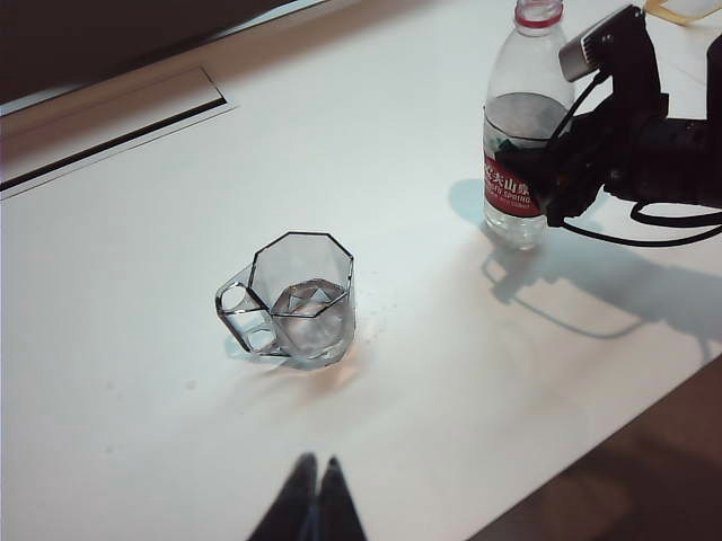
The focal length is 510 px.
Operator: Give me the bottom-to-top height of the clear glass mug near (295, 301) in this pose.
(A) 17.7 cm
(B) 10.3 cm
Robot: B
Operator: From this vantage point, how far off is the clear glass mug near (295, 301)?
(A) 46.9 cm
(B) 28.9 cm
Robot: A
